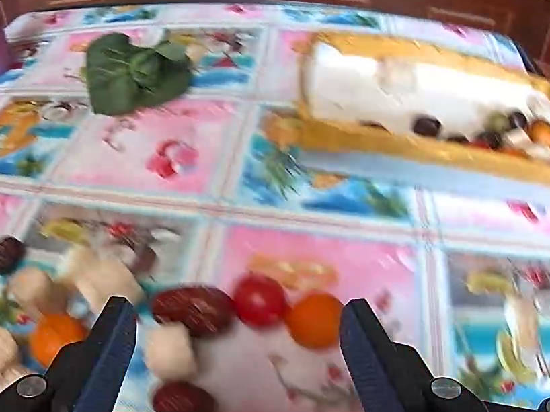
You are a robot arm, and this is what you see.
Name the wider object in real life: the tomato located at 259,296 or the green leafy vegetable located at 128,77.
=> green leafy vegetable
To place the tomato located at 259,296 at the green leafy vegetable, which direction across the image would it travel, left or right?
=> left
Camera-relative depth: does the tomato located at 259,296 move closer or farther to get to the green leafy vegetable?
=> farther
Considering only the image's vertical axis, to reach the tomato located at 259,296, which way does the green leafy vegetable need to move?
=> down
